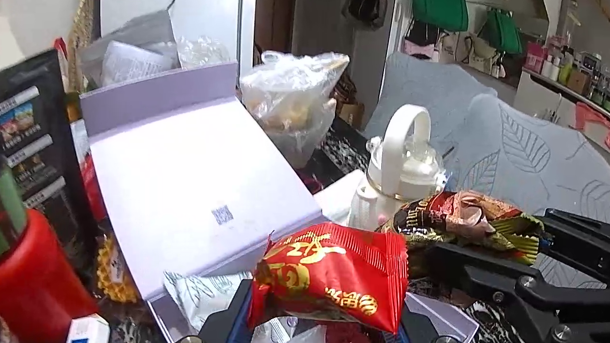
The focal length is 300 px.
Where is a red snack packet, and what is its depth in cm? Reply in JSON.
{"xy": [328, 272], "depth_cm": 9.3}
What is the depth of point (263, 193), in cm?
33.3
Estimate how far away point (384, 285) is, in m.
0.093
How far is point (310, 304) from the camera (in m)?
0.093
